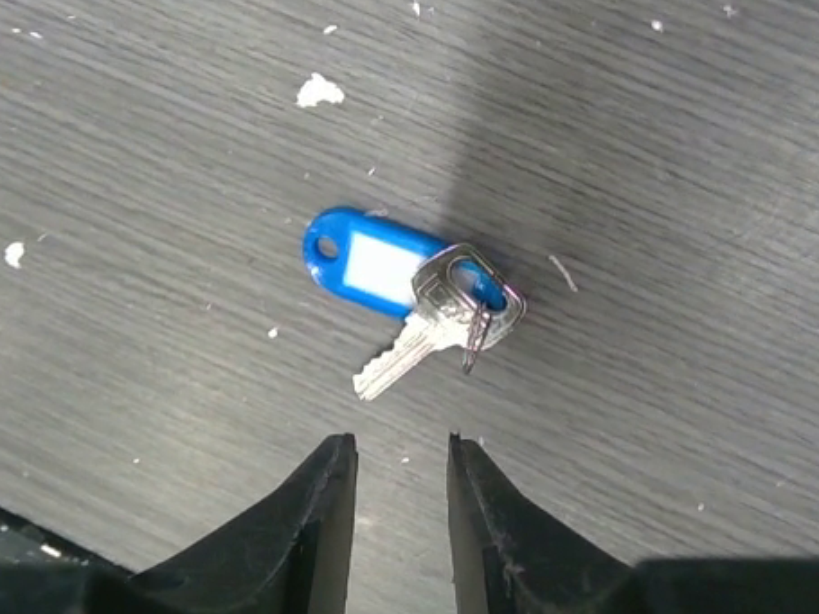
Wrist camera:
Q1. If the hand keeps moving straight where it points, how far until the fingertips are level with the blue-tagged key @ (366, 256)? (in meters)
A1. About 0.042 metres.

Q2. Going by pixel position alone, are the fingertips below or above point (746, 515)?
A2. Above.

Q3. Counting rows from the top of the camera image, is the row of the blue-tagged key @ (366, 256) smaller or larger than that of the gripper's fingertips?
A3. Smaller.

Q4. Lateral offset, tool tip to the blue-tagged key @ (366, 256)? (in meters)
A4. 0.008 metres to the left.

